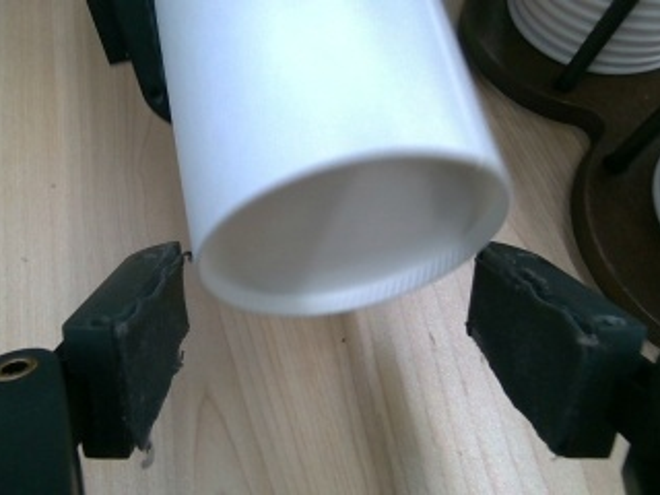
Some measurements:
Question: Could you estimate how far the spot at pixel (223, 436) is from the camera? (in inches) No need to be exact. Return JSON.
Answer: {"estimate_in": 6}

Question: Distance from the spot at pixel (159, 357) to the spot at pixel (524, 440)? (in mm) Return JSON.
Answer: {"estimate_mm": 121}

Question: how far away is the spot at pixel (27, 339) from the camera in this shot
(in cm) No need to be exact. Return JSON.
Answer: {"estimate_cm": 16}

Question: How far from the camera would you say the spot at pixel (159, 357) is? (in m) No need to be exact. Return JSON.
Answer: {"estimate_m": 0.08}

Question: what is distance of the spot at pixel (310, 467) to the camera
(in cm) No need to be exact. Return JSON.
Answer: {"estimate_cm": 14}

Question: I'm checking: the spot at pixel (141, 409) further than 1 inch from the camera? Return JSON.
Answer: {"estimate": true}

